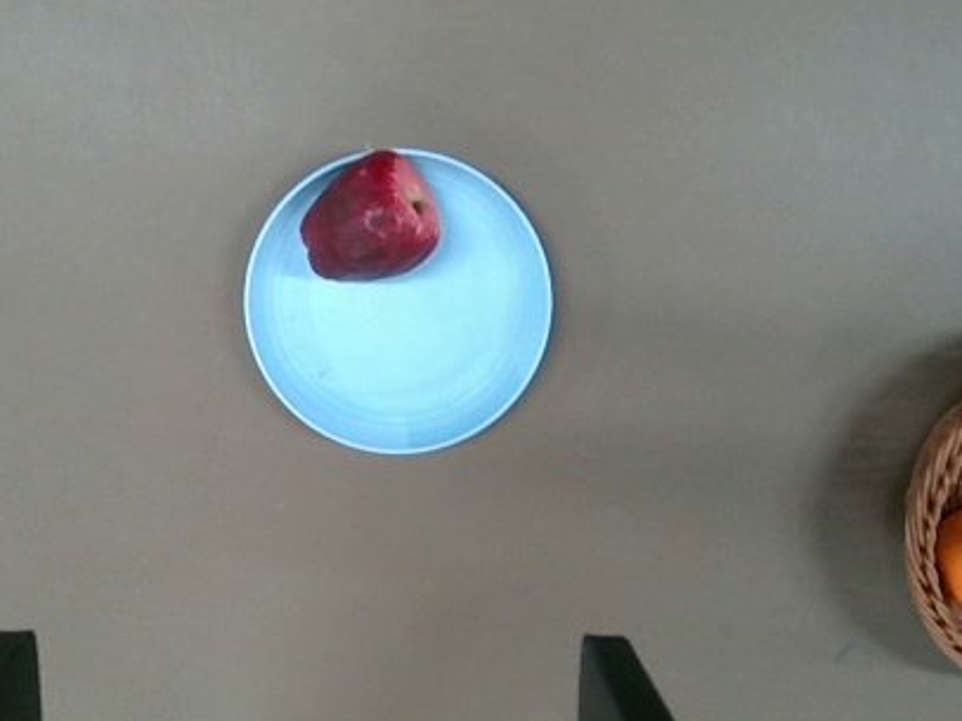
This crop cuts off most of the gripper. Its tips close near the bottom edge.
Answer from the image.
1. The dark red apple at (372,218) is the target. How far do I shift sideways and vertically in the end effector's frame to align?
right: 0.013 metres, then up: 0.102 metres
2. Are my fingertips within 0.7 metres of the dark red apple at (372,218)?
yep
